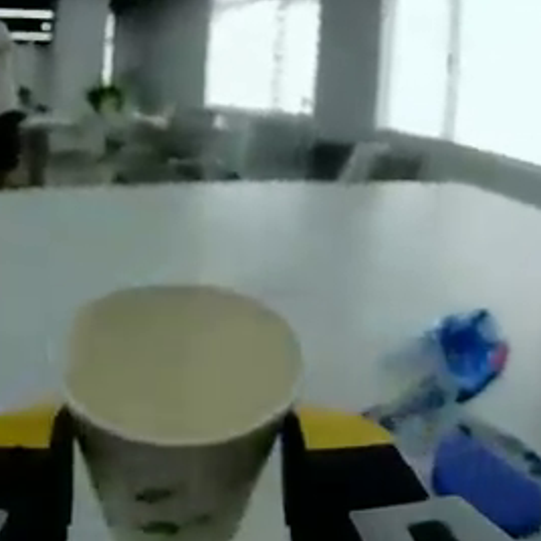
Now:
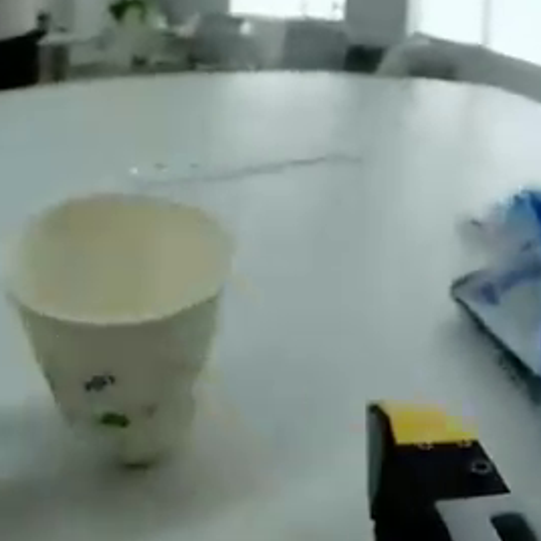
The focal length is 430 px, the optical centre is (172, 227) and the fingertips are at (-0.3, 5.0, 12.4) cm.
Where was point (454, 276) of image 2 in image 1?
[367, 405]
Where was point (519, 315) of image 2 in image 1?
[413, 441]
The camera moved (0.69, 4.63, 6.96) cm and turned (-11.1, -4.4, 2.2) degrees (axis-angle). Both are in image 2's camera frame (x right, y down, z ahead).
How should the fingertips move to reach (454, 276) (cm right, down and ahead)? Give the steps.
Match in image 1: (367, 405)
Lens distortion: too large to triangulate
Depth ~ 23.8 cm
Right of the camera ~ 18.6 cm
Down from the camera ~ 3.2 cm
Offset = (right, down, depth) - fingertips = (18.6, 3.2, 23.8) - (-0.3, 5.0, 12.4) = (18.9, -1.8, 11.4) cm
Would closing now pinch that exact spot? no
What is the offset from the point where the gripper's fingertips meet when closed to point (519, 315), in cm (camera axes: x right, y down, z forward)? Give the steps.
Match in image 1: (413, 441)
Lens distortion: too large to triangulate
Depth ~ 18.1 cm
Right of the camera ~ 19.7 cm
Down from the camera ~ 5.0 cm
Offset = (right, down, depth) - fingertips = (19.7, 5.0, 18.1) - (-0.3, 5.0, 12.4) = (20.0, 0.0, 5.7) cm
Would closing now pinch that exact spot? no
